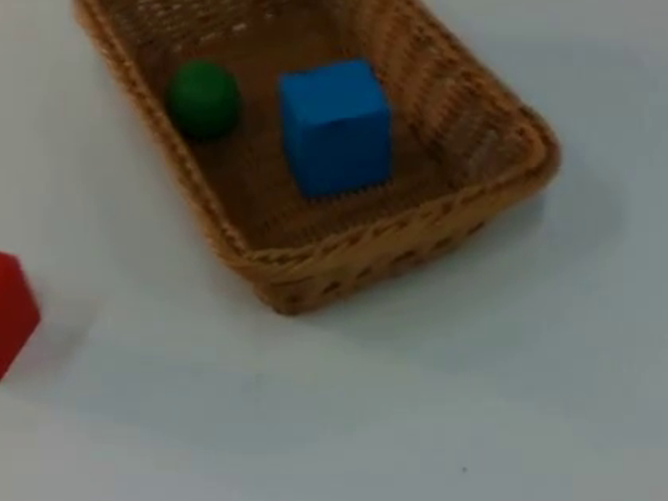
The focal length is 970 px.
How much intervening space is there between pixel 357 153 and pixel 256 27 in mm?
177

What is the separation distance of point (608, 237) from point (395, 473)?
19.4 centimetres

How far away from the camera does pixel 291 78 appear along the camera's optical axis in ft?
1.769

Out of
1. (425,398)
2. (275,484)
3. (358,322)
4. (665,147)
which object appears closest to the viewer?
(275,484)

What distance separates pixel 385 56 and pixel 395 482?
286 millimetres

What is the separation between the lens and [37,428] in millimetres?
465

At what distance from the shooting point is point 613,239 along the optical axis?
54.4 centimetres

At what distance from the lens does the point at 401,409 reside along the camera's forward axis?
469 mm

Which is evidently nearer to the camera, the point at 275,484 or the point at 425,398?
the point at 275,484

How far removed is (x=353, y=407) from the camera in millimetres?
470

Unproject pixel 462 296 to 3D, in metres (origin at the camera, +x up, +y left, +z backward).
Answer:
(-0.025, -0.068, -0.518)

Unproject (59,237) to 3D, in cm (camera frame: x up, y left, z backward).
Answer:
(0.7, 15.7, -55.5)

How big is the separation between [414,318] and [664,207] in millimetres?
166

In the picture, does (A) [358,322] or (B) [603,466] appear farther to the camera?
(A) [358,322]

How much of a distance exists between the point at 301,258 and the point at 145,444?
117mm

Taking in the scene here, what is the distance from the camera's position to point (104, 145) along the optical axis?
61.0 centimetres

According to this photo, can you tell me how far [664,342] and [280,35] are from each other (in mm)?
326

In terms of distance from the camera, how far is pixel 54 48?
2.235 ft

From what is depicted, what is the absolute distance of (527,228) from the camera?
552 millimetres

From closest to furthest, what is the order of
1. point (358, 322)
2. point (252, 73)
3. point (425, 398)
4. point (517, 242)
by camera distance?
point (425, 398) → point (358, 322) → point (517, 242) → point (252, 73)

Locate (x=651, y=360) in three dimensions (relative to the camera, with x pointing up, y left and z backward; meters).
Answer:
(-0.055, -0.158, -0.486)

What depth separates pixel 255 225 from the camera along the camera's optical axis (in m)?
0.541

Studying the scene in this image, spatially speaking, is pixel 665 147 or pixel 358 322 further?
pixel 665 147
